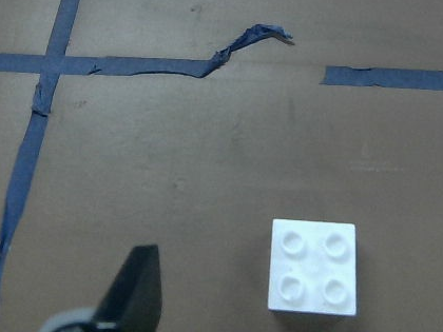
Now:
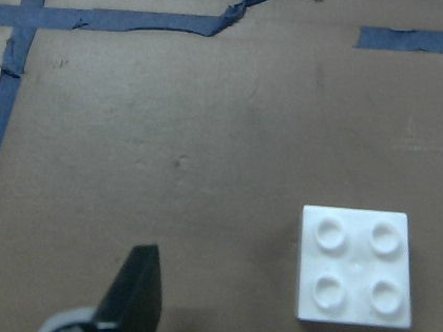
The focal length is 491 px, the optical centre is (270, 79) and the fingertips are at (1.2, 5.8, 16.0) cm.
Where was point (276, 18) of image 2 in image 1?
[256, 61]
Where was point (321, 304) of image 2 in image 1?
[285, 297]
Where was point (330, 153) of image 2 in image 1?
[299, 174]
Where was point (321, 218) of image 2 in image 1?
[286, 230]
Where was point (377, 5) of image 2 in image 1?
[339, 47]
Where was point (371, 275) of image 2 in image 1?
[325, 274]
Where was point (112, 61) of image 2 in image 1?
[121, 101]
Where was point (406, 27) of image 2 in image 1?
[364, 66]
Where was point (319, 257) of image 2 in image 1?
[284, 260]
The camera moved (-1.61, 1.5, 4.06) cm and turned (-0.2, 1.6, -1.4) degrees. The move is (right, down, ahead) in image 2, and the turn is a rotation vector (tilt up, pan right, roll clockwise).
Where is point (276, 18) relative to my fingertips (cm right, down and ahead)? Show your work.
In image 1: (256, 61)
Lens distortion: small
Without the rotation = (256, 61) rotated by (0.2, -1.6, 1.4) degrees = (243, 59)
Parallax in y = 59 - 18 = 41 px
Pixels from centre = 59 - 79 = -20 px
Depth = (focal length * move down - pixels from centre * move ahead) / parallax = (491 * 1.5 - (-20) * 4.06) / 41 = (736.5 - (-81.2)) / 41 = 817.7 / 41 = 19.9 cm
Right of the camera = (x - centre x) * depth / focal length = (276 - 270) * 19.9 / 491 = 0.2 cm
Down from the camera = (y - centre y) * depth / focal length = (18 - 79) * 19.9 / 491 = -2.5 cm
Offset = (right, down, depth) - fingertips = (0.2, -2.5, 19.9) - (1.2, 5.8, 16.0) = (-1.0, -8.3, 3.9) cm
Would closing now pinch that exact spot? no
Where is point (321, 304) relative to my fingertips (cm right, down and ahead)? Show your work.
In image 1: (285, 297)
Lens distortion: small
Without the rotation = (285, 297) rotated by (0.2, -1.6, 1.4) degrees = (266, 295)
Parallax in x = 266 - 321 = -55 px
Pixels from centre = 266 - 270 = -4 px
Depth = (focal length * move right - pixels from centre * move ahead) / parallax = (491 * (-1.61) - (-4) * 4.06) / (-55) = (-790.51 - (-16.24)) / (-55) = -774.27 / (-55) = 14.1 cm
Right of the camera = (x - centre x) * depth / focal length = (321 - 270) * 14.1 / 491 = 1.5 cm
Down from the camera = (y - centre y) * depth / focal length = (304 - 79) * 14.1 / 491 = 6.5 cm
Offset = (right, down, depth) - fingertips = (1.5, 6.5, 14.1) - (1.2, 5.8, 16.0) = (0.3, 0.7, -1.9) cm
Would closing now pinch that exact spot? yes
